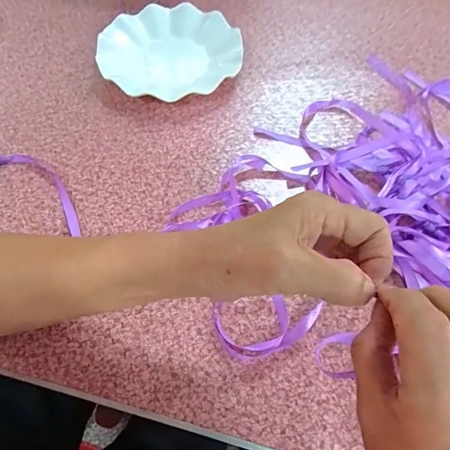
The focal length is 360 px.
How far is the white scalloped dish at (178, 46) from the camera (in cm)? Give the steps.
Edges: (95, 52), (243, 52)
Real span ≈ 19.5 cm
Span in pixels = 243 − 95 = 148 px
Distance = focal length × real span / span in pixels = 360 × 19.5 / 148 = 47.4 cm
